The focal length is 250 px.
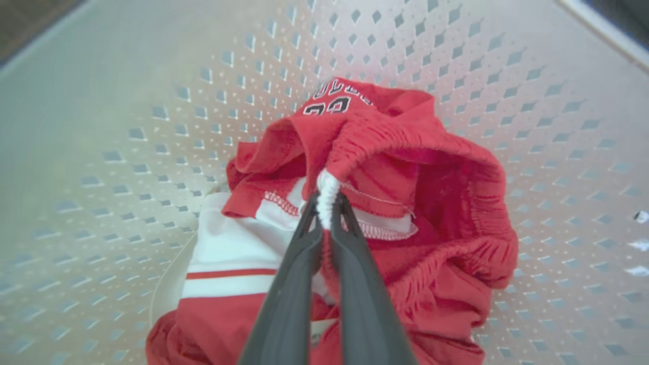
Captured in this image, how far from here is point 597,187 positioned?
0.384 ft

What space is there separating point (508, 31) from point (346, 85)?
87mm

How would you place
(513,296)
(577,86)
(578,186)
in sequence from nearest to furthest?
(577,86), (578,186), (513,296)

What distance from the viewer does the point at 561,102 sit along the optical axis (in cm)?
11.0

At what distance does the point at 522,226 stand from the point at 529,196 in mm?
22

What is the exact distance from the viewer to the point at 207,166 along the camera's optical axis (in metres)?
0.14

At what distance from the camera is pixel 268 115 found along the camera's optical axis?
15.5 cm

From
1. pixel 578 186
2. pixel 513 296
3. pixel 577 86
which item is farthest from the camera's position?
pixel 513 296

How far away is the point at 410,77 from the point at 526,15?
6.5cm

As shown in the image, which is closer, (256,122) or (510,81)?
(510,81)

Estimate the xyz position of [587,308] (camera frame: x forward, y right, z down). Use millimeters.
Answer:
(114, 131, 66)

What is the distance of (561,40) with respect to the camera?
0.09 meters

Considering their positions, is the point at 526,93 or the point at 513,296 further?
the point at 513,296

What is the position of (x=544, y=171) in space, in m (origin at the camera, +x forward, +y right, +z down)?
(0.137, 0.126, -0.003)

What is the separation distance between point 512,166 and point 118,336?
10.00 inches

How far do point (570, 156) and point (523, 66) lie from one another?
5.5cm

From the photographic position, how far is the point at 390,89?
0.16 meters

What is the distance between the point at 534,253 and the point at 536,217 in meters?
0.02

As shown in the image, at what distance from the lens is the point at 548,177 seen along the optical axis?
0.14m

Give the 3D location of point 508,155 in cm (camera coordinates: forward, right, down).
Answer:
(14.9, 11.3, -1.3)

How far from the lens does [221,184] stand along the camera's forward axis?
0.16 metres

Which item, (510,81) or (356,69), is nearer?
(510,81)

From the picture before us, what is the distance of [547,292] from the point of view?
137mm
